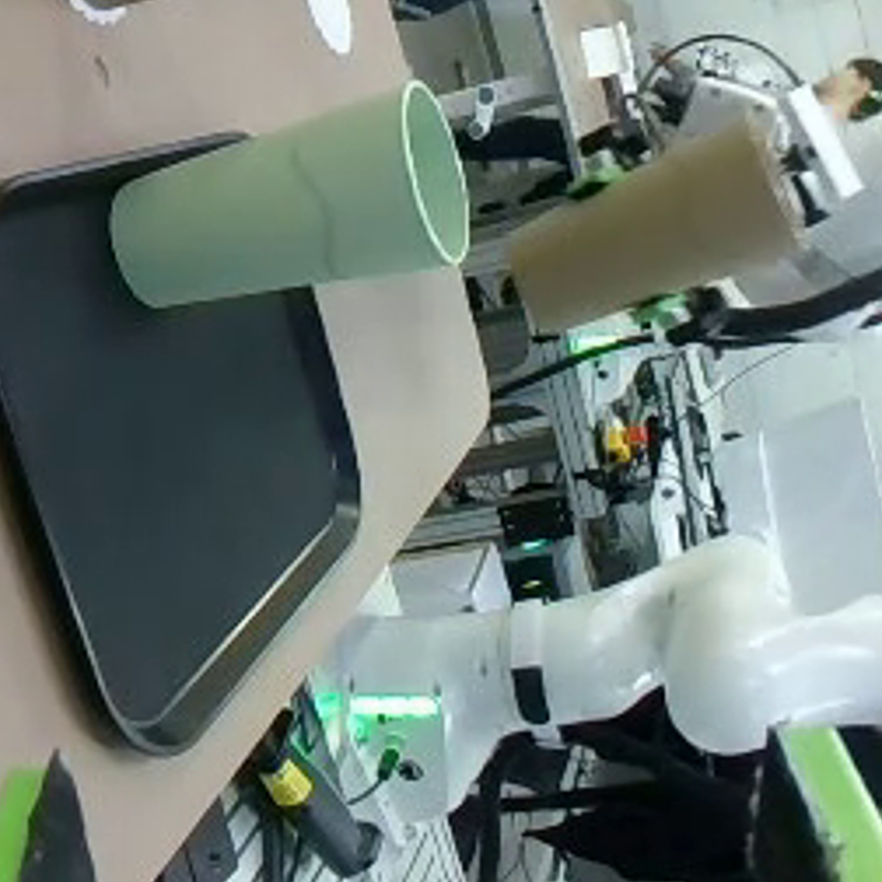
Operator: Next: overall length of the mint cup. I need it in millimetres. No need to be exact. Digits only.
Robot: 172
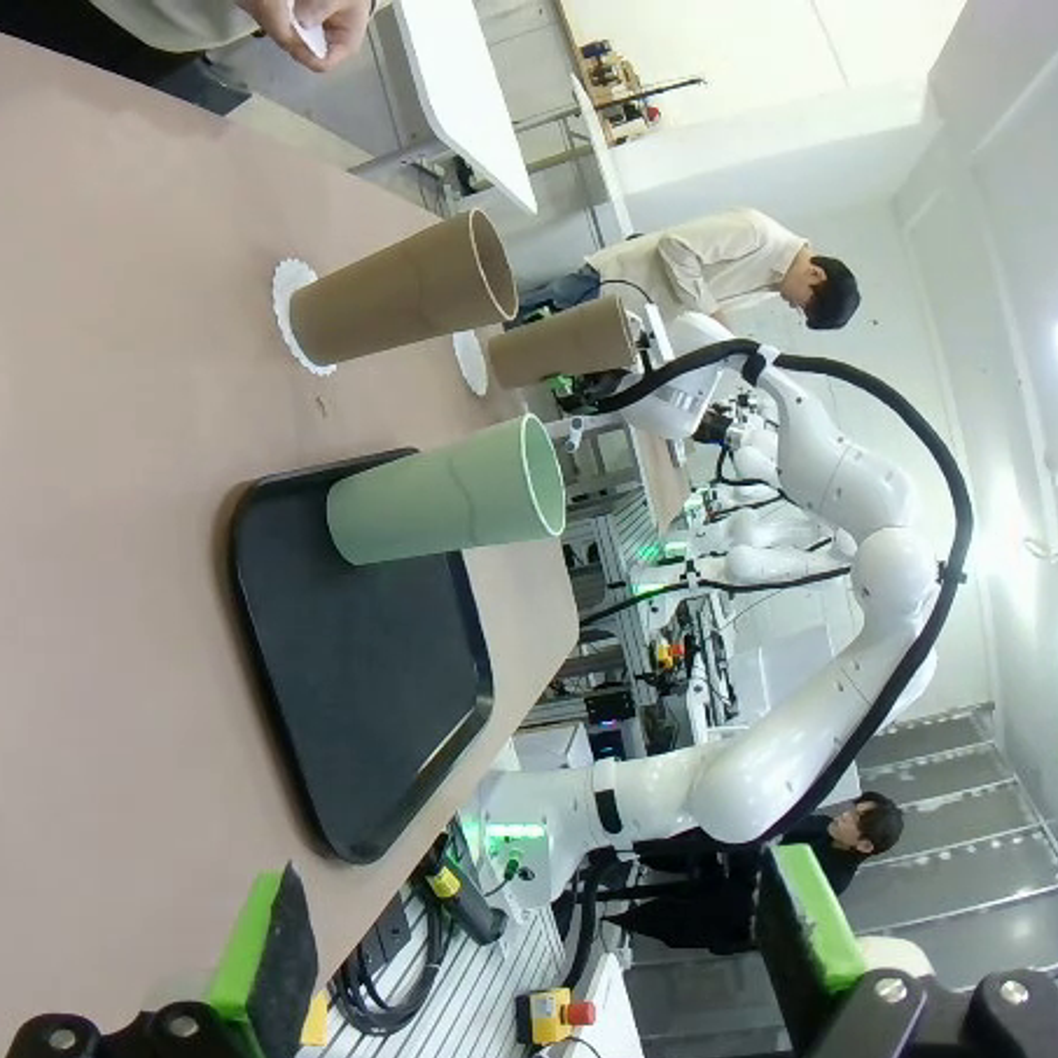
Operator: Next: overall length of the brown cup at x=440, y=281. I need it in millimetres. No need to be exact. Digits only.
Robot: 167
